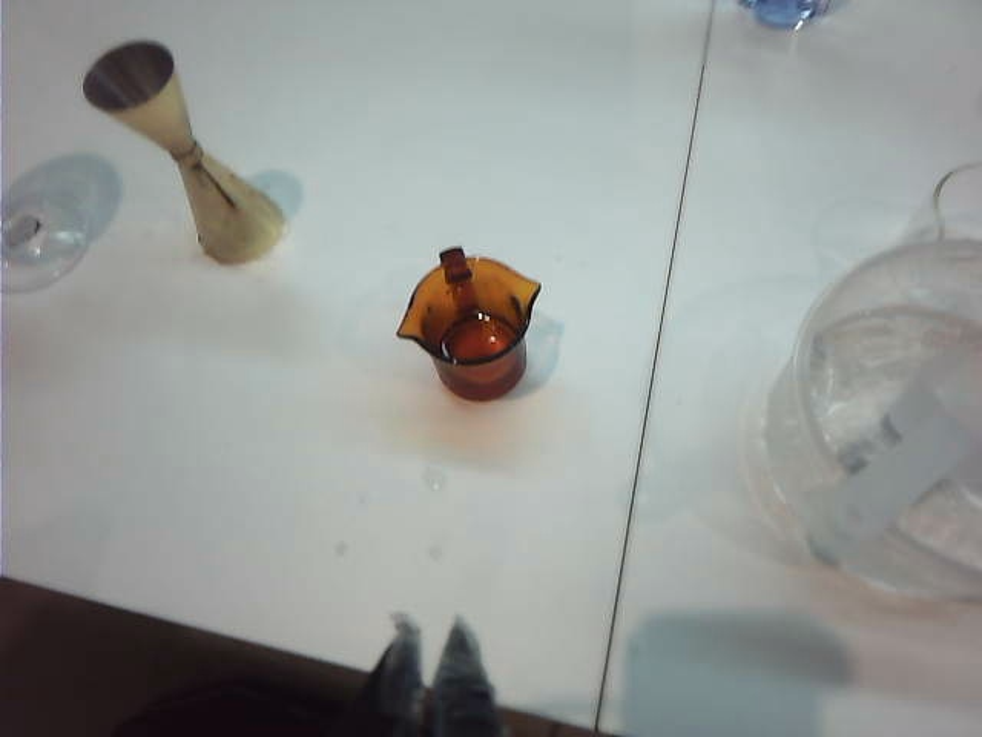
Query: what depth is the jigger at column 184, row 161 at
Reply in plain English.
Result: 368mm or so.
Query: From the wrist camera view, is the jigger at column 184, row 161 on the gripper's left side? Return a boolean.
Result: true
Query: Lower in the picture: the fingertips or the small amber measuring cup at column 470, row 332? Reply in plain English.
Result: In the picture, the fingertips appear lower than the small amber measuring cup at column 470, row 332.
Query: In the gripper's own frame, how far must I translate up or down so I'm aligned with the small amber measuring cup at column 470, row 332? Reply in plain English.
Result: You'd move 103mm down.
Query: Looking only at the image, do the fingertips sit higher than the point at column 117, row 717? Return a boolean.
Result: True.
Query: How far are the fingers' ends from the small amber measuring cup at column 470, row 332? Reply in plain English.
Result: Roughly 294mm.
